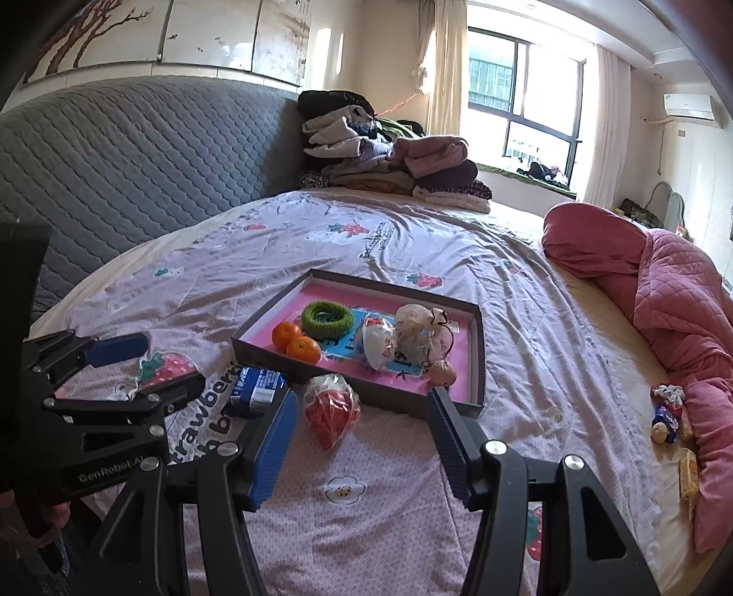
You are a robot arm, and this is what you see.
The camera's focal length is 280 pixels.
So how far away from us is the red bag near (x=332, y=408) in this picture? Approx. 0.228 meters
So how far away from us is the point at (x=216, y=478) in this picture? Approx. 0.060 meters
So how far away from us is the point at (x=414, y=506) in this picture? Approx. 0.201 meters
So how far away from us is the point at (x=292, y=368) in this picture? Approx. 0.301 meters
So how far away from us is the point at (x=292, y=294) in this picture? Approx. 0.452 meters
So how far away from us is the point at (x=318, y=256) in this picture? Approx. 0.591 meters
